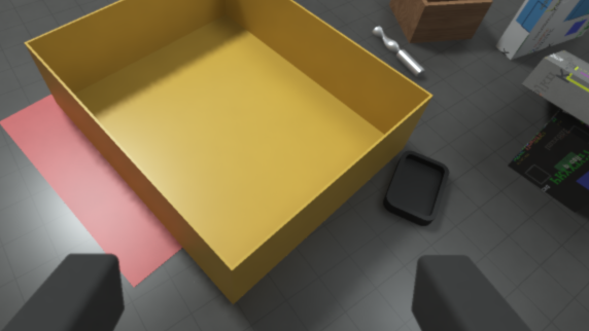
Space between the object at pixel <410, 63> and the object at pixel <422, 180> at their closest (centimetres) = 11.6
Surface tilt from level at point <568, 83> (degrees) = 62
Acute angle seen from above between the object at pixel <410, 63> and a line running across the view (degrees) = 59
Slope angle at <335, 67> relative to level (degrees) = 90
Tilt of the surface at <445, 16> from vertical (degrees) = 0
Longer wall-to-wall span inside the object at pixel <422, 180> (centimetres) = 6.0
